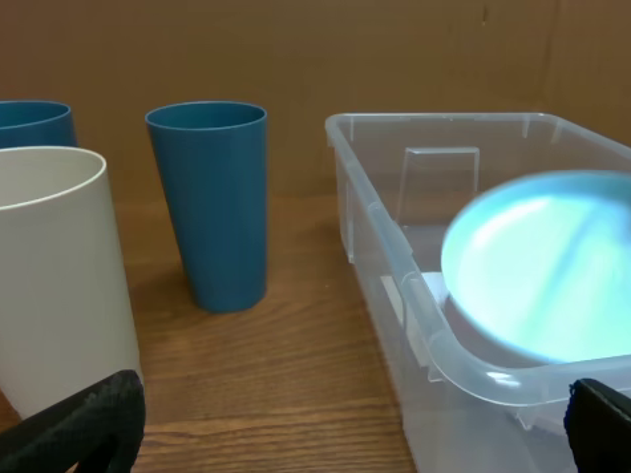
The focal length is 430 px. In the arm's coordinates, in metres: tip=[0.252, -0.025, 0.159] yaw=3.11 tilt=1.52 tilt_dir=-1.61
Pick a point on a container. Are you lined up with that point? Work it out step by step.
Container: at (480, 424)
Where the gripper would land if it went straight down: below the image
Offset right in the image: about 0.054 m
Offset up in the image: about 0.052 m
Image right, in the arm's axes = (cos(yaw), sin(yaw)) = (cos(3.11), sin(3.11)) = (-1.000, 0.032)
Image up, in the arm's axes = (-sin(yaw), cos(yaw)) = (-0.032, -1.000)
Move = offset right * image right + offset up * image up = 0.054 * (-1.000, 0.032) + 0.052 * (-0.032, -1.000) = (-0.056, -0.050) m
Goal = tip + move = (0.252, -0.025) + (-0.056, -0.050) = (0.196, -0.075) m
Distance to move = sqrt((-0.056)^2 + (-0.050)^2) = 0.075 m
Lined up (within 0.02 m)? 0.075 >= 0.02, so no
